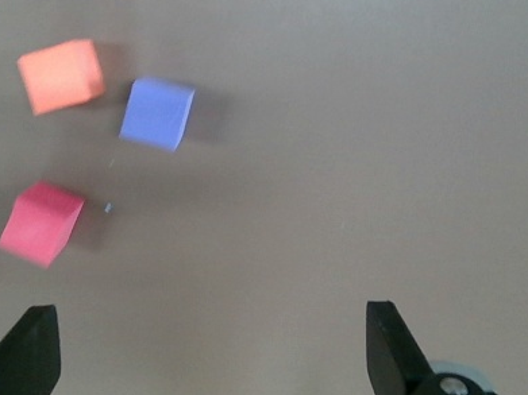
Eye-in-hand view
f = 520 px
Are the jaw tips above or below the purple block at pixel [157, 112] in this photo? below
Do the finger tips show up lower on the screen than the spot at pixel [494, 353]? no
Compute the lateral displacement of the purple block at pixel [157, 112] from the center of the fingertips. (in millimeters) 80 millimeters left
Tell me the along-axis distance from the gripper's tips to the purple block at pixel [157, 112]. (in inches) around 15.3 inches
